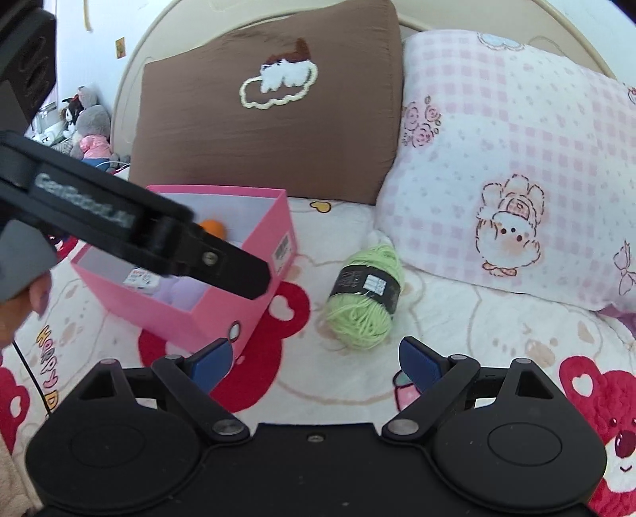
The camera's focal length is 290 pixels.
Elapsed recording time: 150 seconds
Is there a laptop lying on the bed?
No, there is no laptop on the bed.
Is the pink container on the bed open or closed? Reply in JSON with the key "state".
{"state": "open"}
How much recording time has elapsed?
The elapsed recording time is 150 seconds.
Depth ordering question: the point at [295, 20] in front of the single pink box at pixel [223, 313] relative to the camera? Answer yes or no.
no
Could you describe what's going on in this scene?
A black gripper is positioned over a bed with a cartoon-patterned cover, where a pink box and a skein of green yarn are sitting. Two pillows, one brown and one pale pink with a bunny design, lean against the headboard. Part of a hand is visible at the left, and some plush toys sit in the background.
